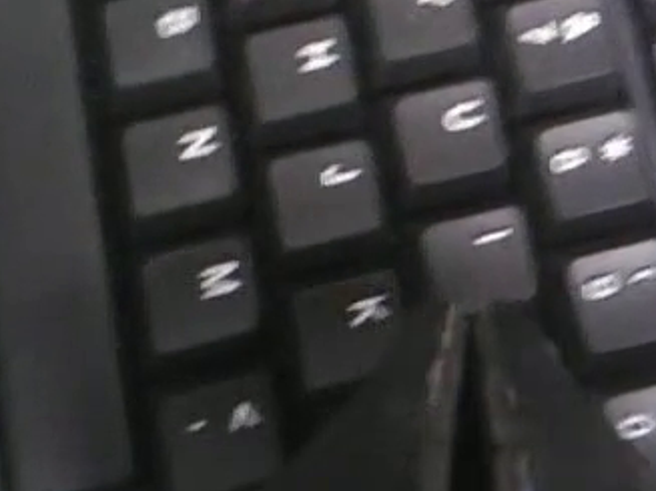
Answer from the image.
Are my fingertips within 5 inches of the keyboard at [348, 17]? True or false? true
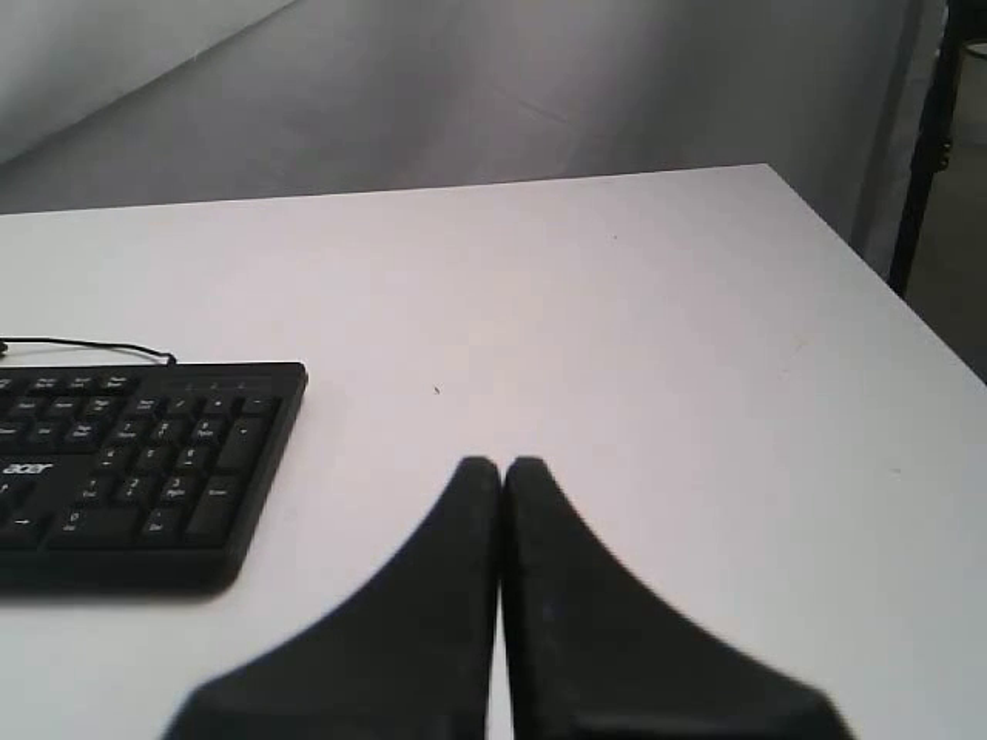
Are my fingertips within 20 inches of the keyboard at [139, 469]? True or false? true
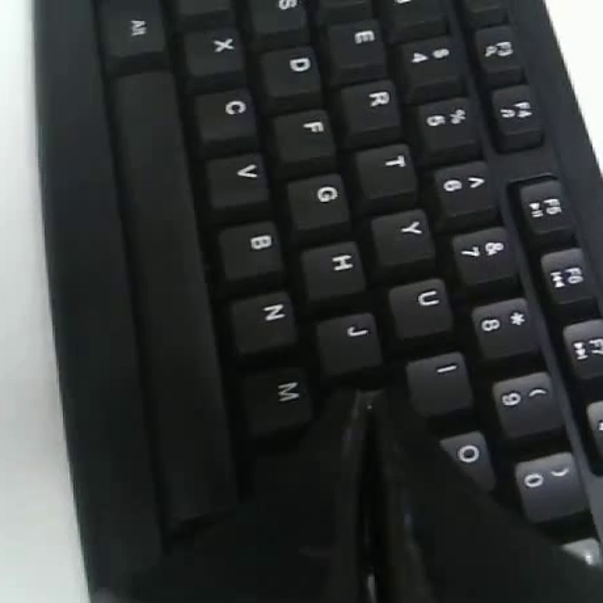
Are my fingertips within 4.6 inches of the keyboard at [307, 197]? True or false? true
